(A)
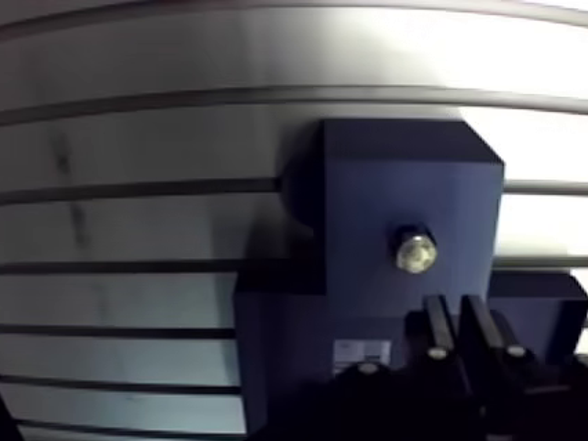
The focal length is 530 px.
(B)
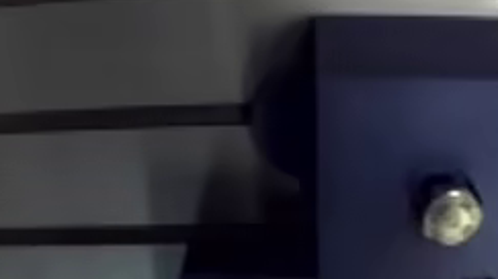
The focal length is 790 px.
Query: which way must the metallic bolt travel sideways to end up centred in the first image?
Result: left
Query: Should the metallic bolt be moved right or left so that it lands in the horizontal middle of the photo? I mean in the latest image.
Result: left
